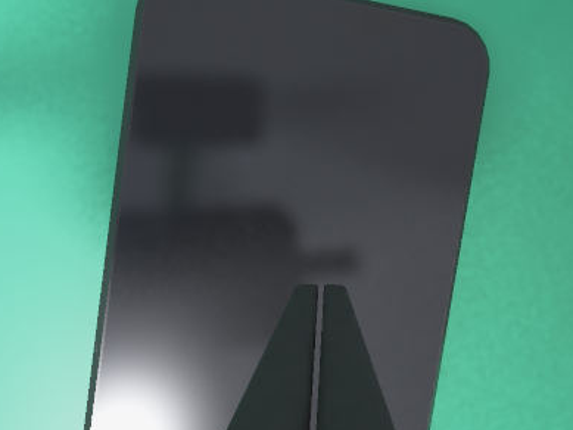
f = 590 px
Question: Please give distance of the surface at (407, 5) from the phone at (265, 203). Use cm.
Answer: roughly 5.5 centimetres

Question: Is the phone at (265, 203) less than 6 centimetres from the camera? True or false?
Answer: false

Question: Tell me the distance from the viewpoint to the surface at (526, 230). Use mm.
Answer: roughly 141 millimetres

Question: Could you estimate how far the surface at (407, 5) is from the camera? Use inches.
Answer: roughly 5.0 inches

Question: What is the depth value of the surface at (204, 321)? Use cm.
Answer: roughly 12.5 centimetres

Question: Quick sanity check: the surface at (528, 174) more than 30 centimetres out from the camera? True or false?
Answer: false

